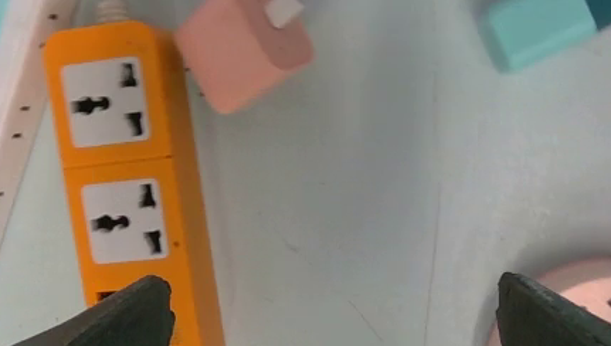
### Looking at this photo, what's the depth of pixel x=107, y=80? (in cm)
Judging by eye, pixel x=107, y=80 is 25.4 centimetres from the camera.

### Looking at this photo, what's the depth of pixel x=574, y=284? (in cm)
Judging by eye, pixel x=574, y=284 is 23.4 centimetres from the camera.

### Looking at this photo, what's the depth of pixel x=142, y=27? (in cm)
Judging by eye, pixel x=142, y=27 is 25.0 centimetres from the camera.

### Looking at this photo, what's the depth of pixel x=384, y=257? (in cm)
Judging by eye, pixel x=384, y=257 is 27.3 centimetres from the camera.

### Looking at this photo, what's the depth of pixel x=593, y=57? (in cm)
Judging by eye, pixel x=593, y=57 is 25.1 centimetres from the camera.

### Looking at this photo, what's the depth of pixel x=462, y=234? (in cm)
Judging by eye, pixel x=462, y=234 is 26.6 centimetres from the camera.

